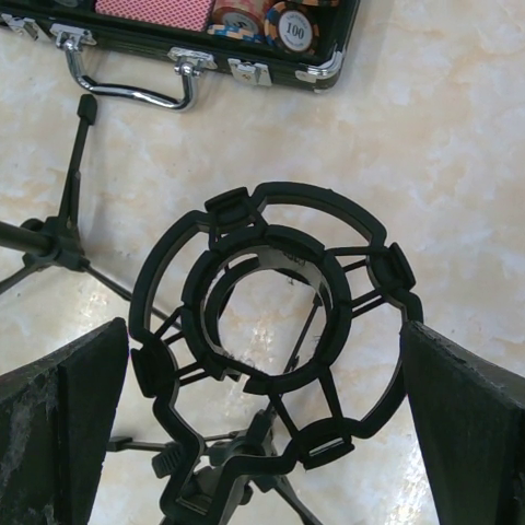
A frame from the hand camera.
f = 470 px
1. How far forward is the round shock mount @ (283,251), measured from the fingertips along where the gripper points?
Approximately 33 mm.
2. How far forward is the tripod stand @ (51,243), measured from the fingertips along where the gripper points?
Approximately 131 mm.
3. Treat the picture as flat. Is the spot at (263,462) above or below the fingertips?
In the picture, the spot at (263,462) is below the fingertips.
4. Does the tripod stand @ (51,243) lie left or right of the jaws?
The answer is left.
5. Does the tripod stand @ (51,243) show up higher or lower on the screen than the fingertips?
The tripod stand @ (51,243) is higher in the image.
